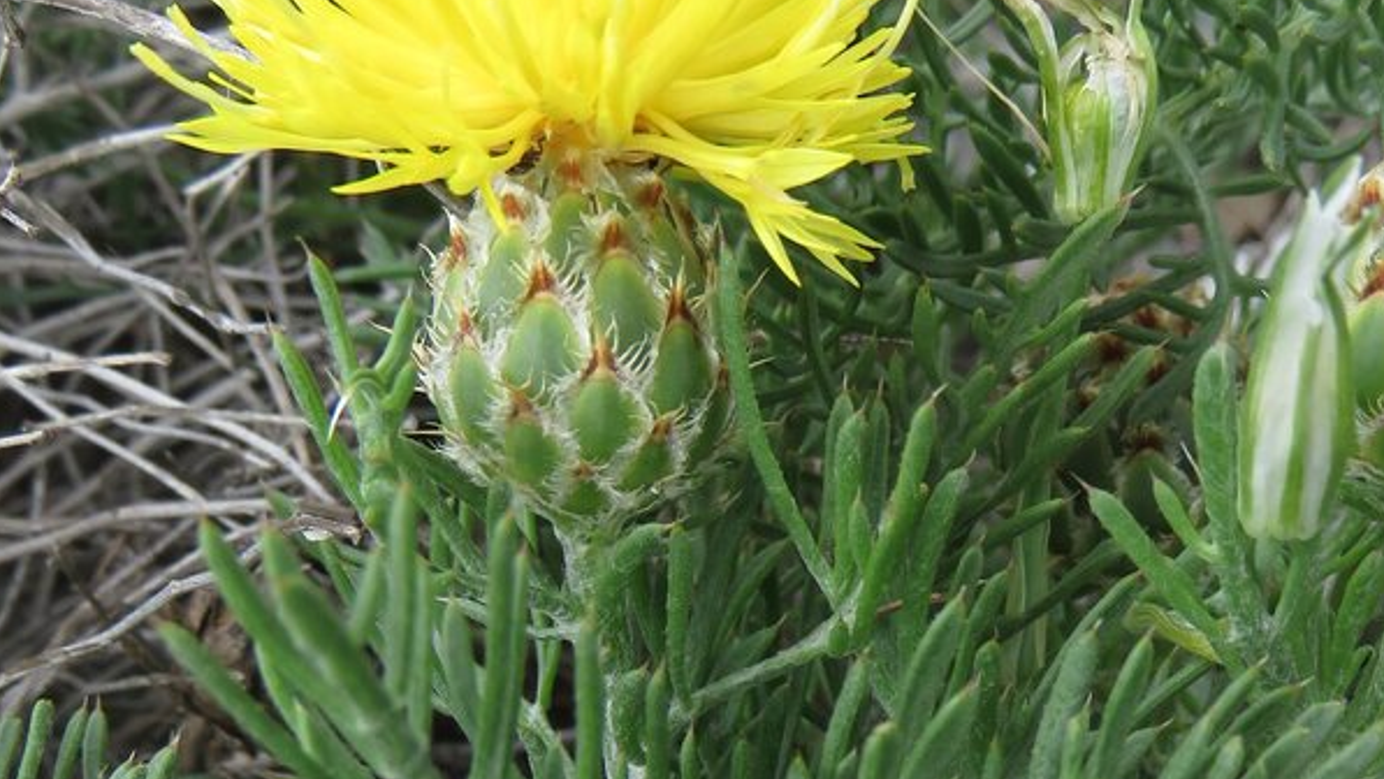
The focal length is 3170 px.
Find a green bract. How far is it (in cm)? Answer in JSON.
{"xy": [578, 337], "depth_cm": 18.1}
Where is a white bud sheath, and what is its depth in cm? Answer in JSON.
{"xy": [1299, 379], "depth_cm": 17.3}
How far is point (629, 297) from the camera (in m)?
0.181
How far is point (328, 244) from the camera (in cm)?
31.0
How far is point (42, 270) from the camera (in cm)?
29.3
